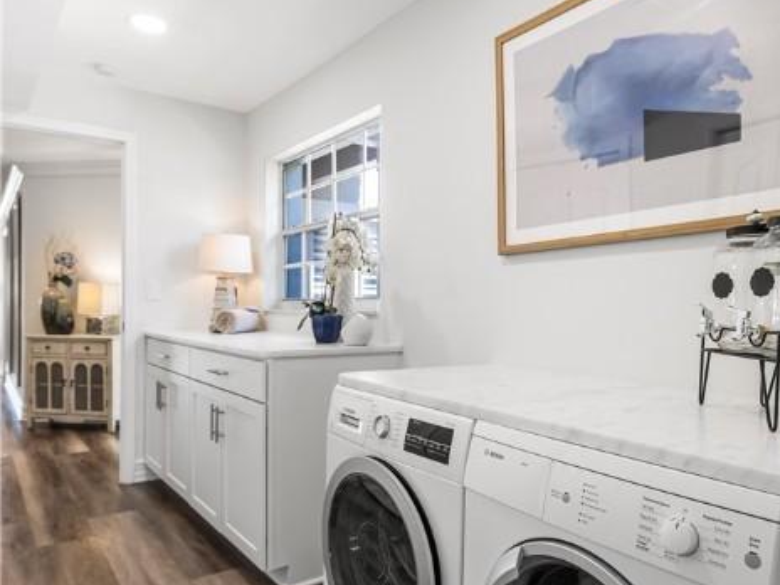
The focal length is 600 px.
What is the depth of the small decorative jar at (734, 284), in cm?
131.2
